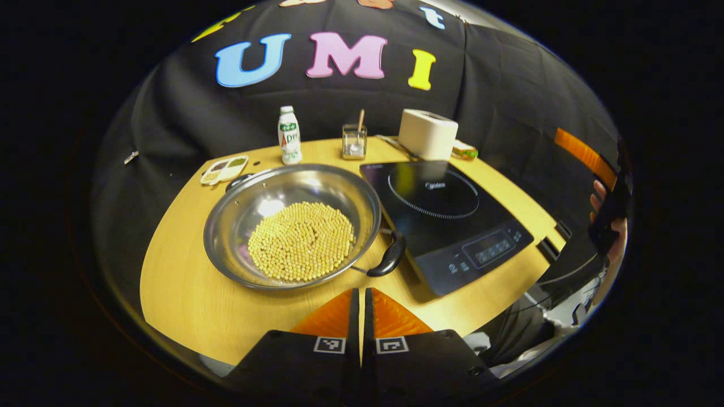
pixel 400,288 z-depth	21.8 centimeters
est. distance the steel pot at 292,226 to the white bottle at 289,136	34.2 centimeters
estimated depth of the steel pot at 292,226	28.4 centimeters
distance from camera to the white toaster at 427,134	51.0 centimeters
